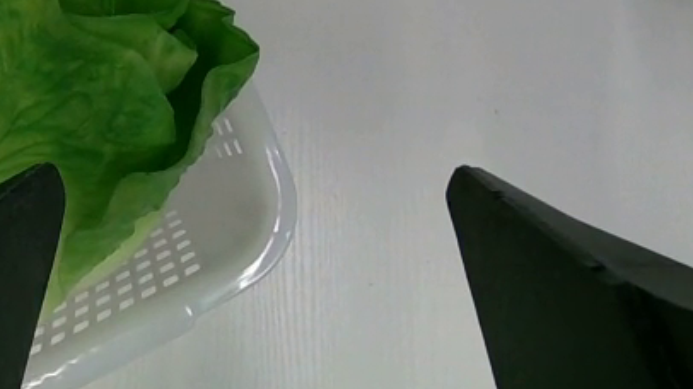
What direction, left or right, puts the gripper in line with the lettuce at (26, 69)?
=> left
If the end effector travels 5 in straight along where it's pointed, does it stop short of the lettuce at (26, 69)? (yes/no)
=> no
